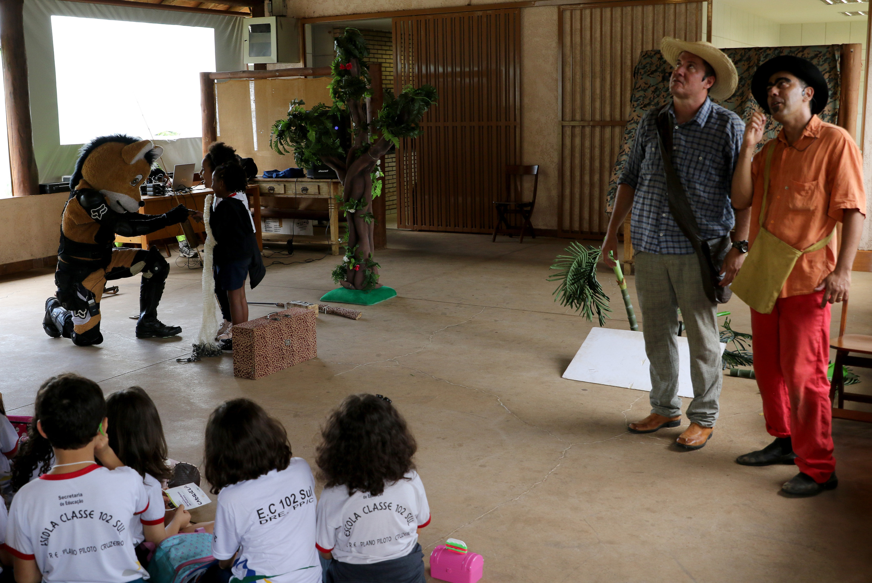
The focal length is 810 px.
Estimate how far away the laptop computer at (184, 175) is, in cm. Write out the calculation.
Edges: (183, 163), (183, 188)
Real size ≈ 29.0 cm
Size in the image = 188 − 163 = 25 px
Distance from the camera = focal length × real size ÷ size in the image = 810 × 29.0 ÷ 25 = 939.6 cm
